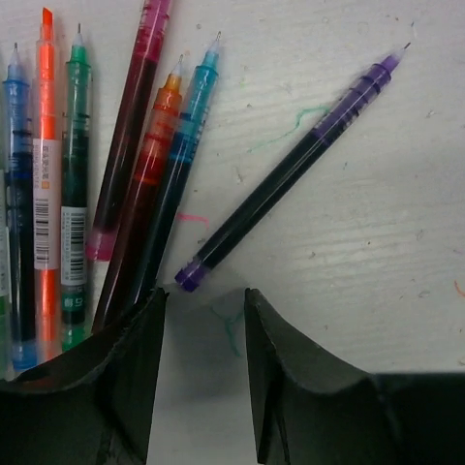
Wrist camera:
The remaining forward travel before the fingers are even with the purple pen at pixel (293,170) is 0.03 m.
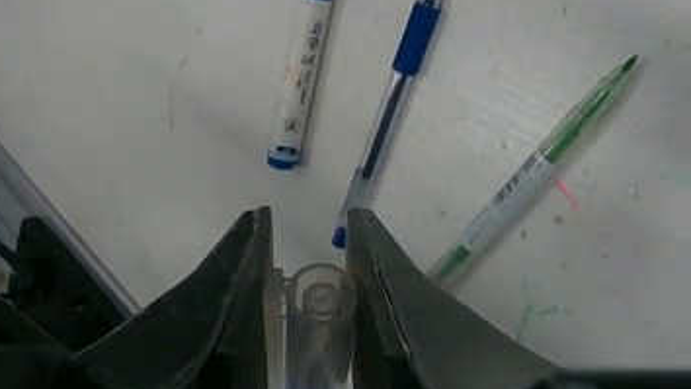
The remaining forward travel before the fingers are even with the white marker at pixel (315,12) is 0.16 m.
